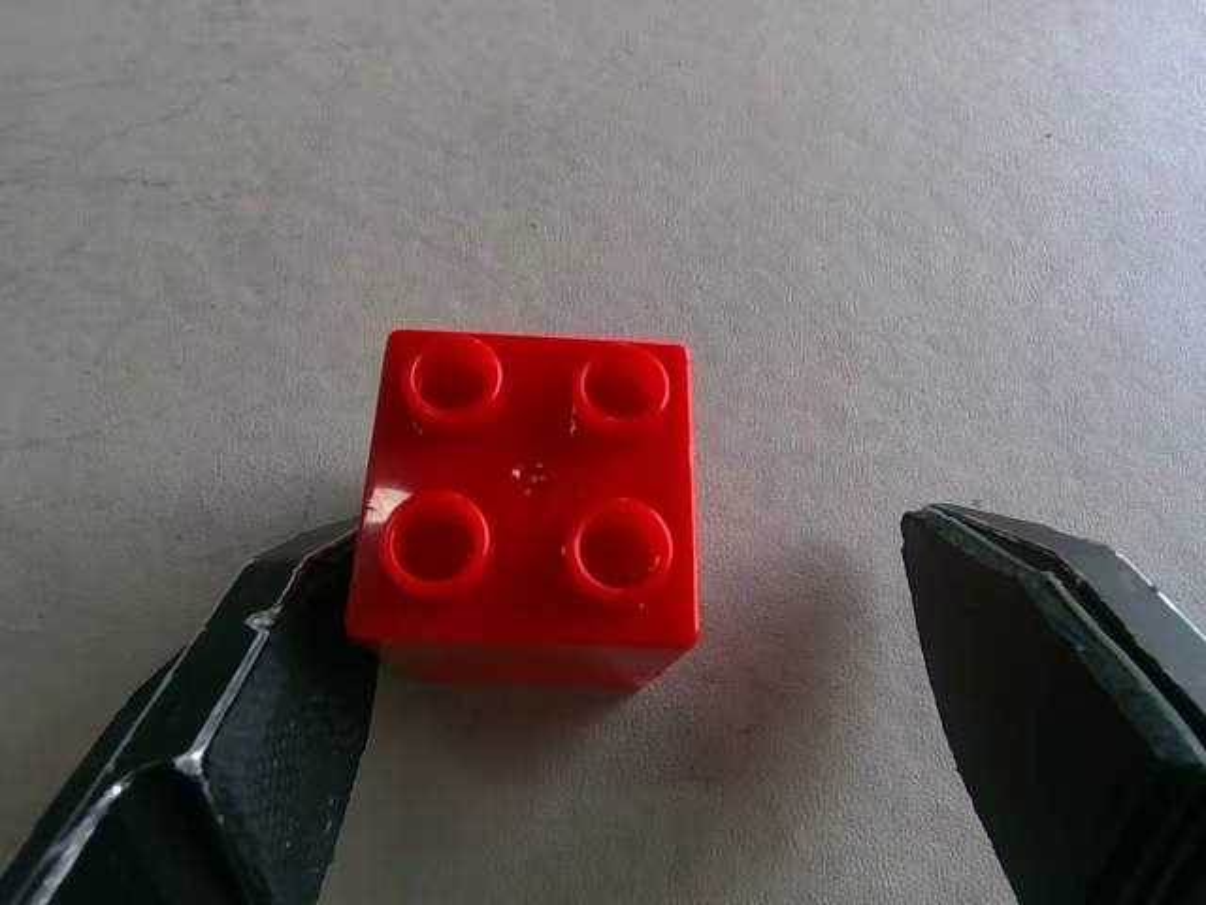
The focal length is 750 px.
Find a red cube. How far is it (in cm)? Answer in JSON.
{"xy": [524, 545], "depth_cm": 7.1}
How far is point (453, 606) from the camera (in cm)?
6.9
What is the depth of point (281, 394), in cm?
10.8
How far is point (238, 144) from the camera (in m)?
0.126
